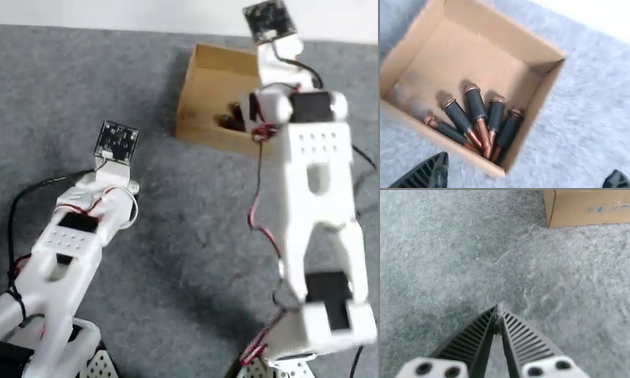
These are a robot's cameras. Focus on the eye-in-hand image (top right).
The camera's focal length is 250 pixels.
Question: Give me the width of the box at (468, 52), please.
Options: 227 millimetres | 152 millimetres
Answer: 152 millimetres

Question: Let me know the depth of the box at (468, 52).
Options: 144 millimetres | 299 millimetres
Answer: 299 millimetres

